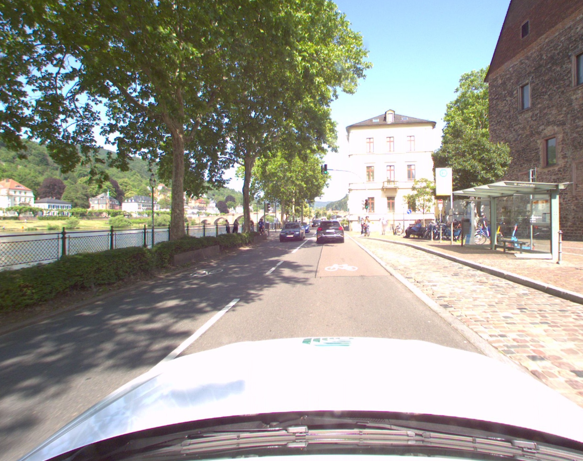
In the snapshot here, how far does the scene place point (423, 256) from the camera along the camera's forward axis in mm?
11383

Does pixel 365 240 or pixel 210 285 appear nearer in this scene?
pixel 210 285

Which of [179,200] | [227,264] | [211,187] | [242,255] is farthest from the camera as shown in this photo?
[211,187]

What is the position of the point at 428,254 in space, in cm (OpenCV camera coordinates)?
(540, 94, 1195)

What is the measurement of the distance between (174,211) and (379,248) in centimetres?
935

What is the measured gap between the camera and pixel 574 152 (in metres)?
18.2

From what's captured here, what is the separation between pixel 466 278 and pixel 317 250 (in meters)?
9.41

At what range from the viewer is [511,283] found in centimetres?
645

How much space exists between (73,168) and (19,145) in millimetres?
2353

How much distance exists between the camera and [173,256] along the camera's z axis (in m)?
12.1

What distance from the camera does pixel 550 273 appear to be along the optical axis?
21.5 ft

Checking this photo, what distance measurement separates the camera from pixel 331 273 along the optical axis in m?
8.95

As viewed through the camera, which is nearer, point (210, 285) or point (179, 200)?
point (210, 285)

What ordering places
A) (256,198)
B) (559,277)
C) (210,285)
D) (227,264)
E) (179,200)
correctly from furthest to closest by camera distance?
(256,198), (179,200), (227,264), (210,285), (559,277)

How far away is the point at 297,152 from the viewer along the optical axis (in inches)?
1246

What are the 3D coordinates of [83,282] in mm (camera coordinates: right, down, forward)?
(-4687, 1154, 7893)

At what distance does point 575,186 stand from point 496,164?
780 cm

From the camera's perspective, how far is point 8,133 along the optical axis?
13182 millimetres

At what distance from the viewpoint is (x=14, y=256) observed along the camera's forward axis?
1089 centimetres

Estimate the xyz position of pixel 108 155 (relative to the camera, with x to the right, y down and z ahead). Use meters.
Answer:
(-8.83, -3.66, 16.43)

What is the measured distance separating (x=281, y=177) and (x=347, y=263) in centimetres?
3962

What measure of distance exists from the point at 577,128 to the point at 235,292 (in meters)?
23.2
